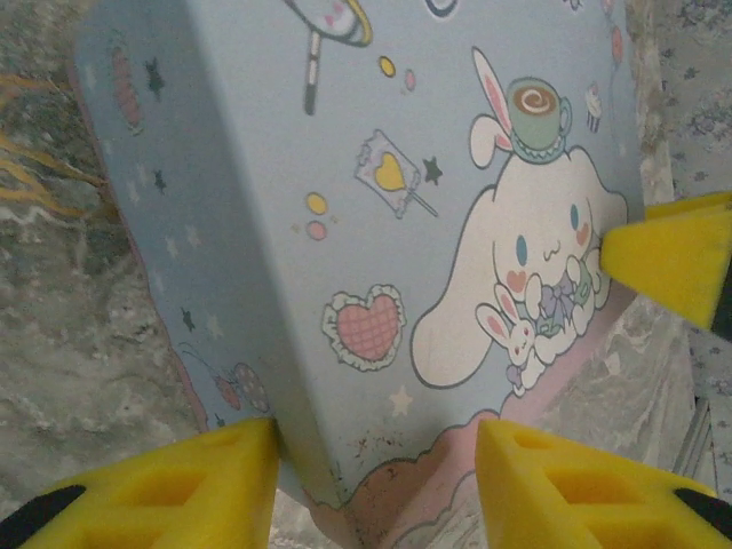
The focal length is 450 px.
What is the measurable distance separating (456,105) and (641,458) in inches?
17.71

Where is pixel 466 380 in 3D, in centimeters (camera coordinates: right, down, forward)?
(2.1, 2.3, 9.9)

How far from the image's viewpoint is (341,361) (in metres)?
0.08

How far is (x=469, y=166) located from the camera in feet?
0.33

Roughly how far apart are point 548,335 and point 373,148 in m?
0.08

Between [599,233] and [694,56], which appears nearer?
[599,233]

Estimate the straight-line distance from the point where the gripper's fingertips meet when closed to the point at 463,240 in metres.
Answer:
0.05

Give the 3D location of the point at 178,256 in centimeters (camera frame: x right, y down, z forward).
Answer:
(-4.1, -0.4, 9.5)

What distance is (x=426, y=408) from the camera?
9.0 cm

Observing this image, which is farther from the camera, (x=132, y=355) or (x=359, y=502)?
(x=132, y=355)

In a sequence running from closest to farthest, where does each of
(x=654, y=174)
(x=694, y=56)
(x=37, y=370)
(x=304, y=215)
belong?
(x=304, y=215) → (x=37, y=370) → (x=654, y=174) → (x=694, y=56)

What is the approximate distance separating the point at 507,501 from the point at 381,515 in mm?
23

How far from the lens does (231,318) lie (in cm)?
8.6

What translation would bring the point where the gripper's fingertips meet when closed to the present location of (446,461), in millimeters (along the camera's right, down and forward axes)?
(15, 5, 2)

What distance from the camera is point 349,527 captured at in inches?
3.11

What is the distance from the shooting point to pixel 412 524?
0.09 metres

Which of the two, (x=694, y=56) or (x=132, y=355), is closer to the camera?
(x=132, y=355)

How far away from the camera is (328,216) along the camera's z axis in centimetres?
7.4

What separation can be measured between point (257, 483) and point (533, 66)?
0.12m

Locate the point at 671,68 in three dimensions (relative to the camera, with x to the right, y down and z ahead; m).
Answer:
(0.338, -0.233, 0.499)

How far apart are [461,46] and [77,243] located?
104mm

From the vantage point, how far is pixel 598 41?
145 mm

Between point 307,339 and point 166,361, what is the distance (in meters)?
0.08

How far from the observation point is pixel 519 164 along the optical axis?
0.373 ft

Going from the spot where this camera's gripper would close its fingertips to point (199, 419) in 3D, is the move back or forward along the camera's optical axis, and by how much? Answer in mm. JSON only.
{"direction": "forward", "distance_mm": 36}

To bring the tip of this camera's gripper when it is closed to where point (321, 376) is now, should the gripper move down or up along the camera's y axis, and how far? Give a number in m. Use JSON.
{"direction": "up", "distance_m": 0.018}

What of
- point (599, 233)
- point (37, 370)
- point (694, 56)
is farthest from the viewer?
point (694, 56)
